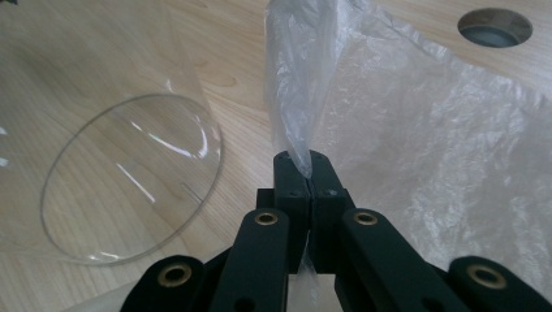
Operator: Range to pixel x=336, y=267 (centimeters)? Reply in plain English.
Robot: Looks like 7.8 cm.
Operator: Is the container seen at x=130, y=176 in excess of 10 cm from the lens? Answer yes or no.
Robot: Yes.
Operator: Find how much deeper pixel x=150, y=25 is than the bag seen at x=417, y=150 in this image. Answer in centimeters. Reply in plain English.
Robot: Approximately 13.1 cm.
